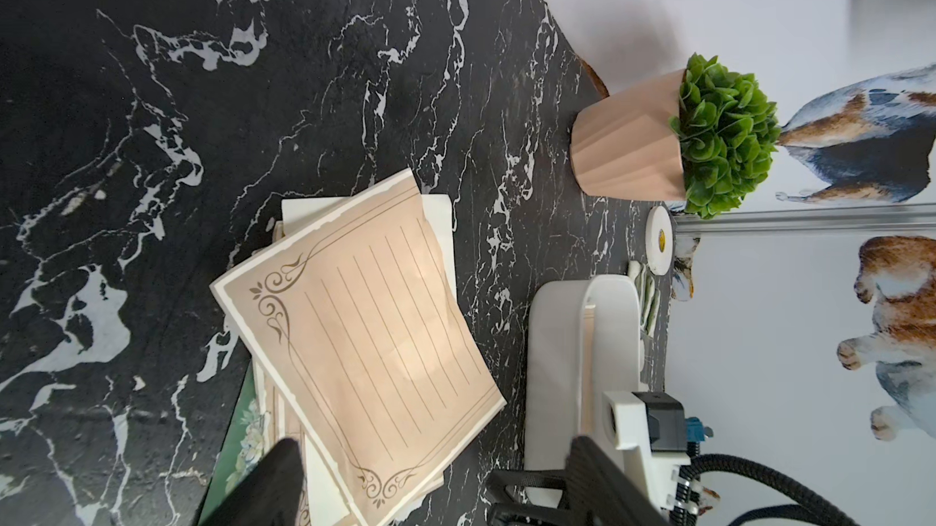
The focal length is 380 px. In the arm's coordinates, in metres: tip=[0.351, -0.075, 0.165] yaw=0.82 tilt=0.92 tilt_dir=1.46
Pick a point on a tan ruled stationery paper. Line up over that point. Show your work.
Tan ruled stationery paper: at (341, 305)
Where the gripper would land: (228, 351)
Offset right in the image ≈ 0.051 m
Offset up in the image ≈ 0.020 m
Image right, in the arm's axes = (cos(yaw), sin(yaw)) = (cos(0.82), sin(0.82)) = (0.682, 0.731)
Image up, in the arm's axes = (-sin(yaw), cos(yaw)) = (-0.731, 0.682)
Move = offset right × image right + offset up × image up = 0.051 × (0.682, 0.731) + 0.020 × (-0.731, 0.682) = (0.020, 0.051) m
New position = tip + move = (0.351, -0.075) + (0.020, 0.051) = (0.371, -0.024) m
Length of the move = √(0.020² + 0.051²) = 0.055 m
Lined up already (within 0.02 m)? 0.055 ≥ 0.02, so no
